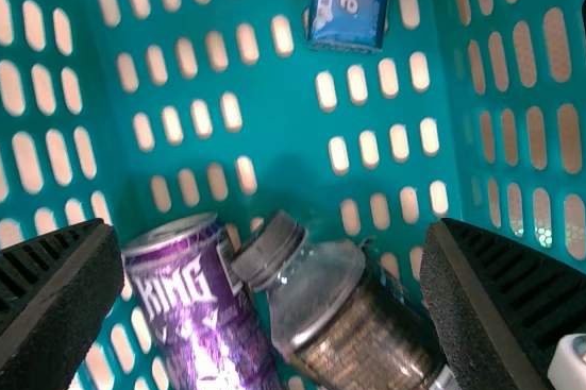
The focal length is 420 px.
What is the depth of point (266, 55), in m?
0.24
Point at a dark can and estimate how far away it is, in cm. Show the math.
Pixel: (202, 320)
Edges: (166, 365), (262, 328)
Apparent size = sqrt((262 - 166)**2 + (365 - 328)**2) = 103 px
True size ~ 5.3 cm
Depth = focal length * true size / apparent size = 420 * 5.3 / 103 = 21.6 cm
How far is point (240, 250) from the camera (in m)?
0.21
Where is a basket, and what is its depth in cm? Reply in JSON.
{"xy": [146, 88], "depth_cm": 24.1}
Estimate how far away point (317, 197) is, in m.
0.25
